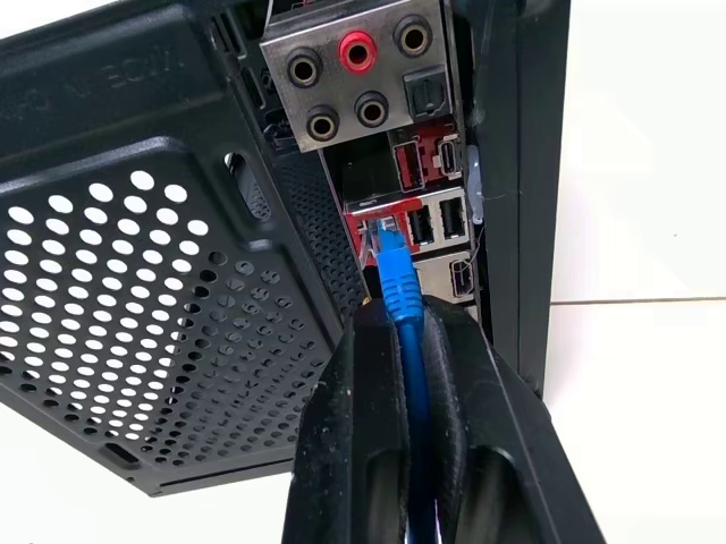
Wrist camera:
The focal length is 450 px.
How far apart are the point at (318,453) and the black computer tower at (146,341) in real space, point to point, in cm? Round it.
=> In the real scene, the point at (318,453) and the black computer tower at (146,341) are separated by 10 cm, point to point.
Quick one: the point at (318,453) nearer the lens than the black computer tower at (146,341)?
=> Yes
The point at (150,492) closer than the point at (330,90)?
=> No
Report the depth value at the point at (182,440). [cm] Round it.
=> The point at (182,440) has a depth from the camera of 18 cm.
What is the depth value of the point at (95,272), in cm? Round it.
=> The z-distance from the camera to the point at (95,272) is 12 cm.
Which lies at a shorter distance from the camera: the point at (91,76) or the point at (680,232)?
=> Of the point at (91,76) and the point at (680,232), the lower depth value goes to the point at (91,76).
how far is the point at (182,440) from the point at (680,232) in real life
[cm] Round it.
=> The real-world distance between the point at (680,232) and the point at (182,440) is approximately 26 cm.
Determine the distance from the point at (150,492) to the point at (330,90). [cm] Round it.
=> The point at (150,492) and the point at (330,90) are 20 cm apart.
